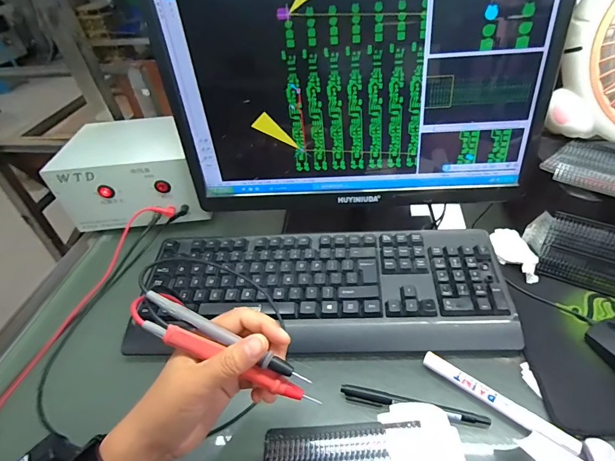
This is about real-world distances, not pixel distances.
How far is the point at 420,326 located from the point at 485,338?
70mm

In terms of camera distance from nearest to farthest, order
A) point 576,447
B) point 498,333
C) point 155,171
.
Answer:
1. point 576,447
2. point 498,333
3. point 155,171

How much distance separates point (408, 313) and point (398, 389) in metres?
0.08

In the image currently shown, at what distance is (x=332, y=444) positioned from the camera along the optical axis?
0.30 metres

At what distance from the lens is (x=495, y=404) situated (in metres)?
0.32

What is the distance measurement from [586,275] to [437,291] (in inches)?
8.44

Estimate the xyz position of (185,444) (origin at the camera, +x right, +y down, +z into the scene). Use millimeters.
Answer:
(-89, 159, 275)

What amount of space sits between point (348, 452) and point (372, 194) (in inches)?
11.60

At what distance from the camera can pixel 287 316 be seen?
1.323 ft

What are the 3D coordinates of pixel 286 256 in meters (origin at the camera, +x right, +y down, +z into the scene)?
(-0.025, 0.033, 0.458)

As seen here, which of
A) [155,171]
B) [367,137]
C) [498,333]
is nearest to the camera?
[498,333]

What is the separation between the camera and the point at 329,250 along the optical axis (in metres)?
0.46

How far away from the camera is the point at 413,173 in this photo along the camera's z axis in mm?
452

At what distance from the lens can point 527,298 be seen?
393 millimetres

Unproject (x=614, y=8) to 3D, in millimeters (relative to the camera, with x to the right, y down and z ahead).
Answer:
(313, -226, 341)

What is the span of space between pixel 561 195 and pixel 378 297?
244 mm

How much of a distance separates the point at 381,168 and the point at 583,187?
226mm

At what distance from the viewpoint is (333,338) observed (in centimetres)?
39.3

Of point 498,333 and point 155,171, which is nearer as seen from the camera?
point 498,333

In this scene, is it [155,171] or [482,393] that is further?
[155,171]

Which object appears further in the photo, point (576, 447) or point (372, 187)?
point (372, 187)

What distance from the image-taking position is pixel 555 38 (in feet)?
1.16

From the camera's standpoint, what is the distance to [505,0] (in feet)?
1.11
